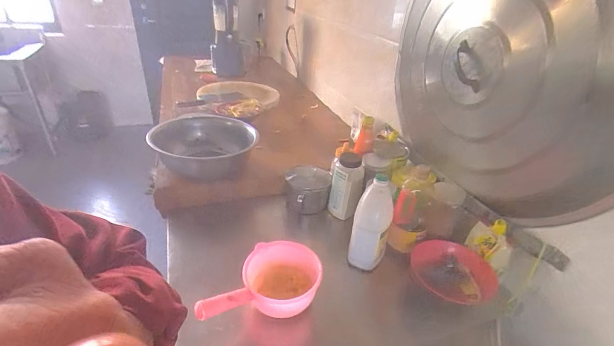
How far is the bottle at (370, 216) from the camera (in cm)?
80.4
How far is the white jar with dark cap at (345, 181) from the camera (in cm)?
97.9
